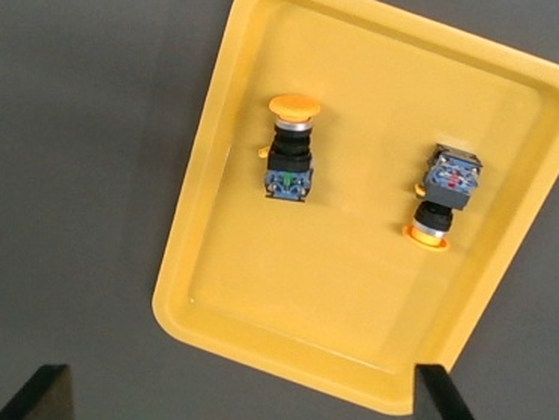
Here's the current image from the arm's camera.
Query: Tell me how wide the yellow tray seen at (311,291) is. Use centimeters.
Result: 26.5 cm
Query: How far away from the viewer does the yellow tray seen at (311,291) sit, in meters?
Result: 0.522 m
